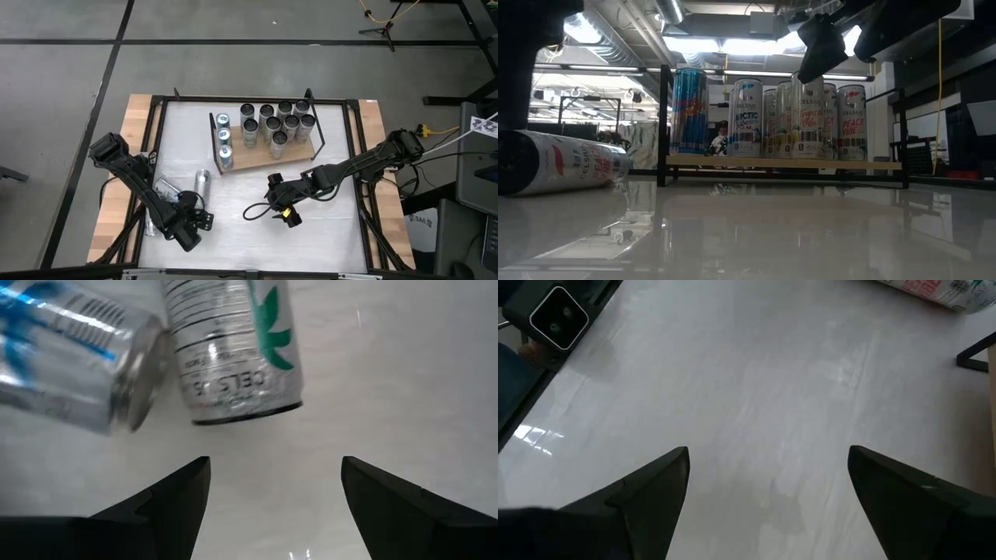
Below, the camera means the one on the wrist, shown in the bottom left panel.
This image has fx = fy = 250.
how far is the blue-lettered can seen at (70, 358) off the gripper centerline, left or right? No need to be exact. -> Left by 7 cm.
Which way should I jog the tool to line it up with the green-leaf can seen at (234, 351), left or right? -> Left.
